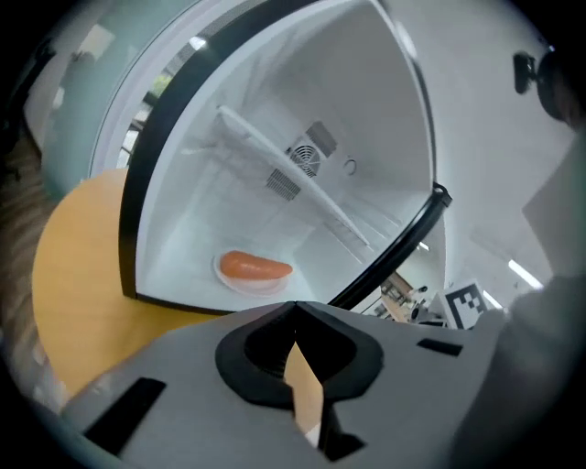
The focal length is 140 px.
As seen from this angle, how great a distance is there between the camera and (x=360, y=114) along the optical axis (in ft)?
0.66

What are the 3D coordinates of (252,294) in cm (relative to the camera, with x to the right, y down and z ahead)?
(-7.7, 11.1, 23.5)

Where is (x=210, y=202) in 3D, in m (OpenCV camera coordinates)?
(-0.188, -0.070, 0.277)

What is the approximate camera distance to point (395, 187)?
0.29 meters

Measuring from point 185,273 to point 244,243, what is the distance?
19.5 centimetres

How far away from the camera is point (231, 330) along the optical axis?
0.205ft

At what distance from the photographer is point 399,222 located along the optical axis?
268mm

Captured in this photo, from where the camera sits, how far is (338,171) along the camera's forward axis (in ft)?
1.17

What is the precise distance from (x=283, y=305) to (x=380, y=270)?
0.28 metres

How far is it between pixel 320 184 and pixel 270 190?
137mm

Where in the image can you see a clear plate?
[235,283]

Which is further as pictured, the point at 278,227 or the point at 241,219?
the point at 278,227

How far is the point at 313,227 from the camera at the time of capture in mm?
446

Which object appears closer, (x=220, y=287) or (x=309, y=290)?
(x=220, y=287)

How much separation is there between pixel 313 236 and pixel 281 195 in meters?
0.17

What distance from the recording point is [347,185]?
389mm

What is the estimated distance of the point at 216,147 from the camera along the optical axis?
8.52 inches
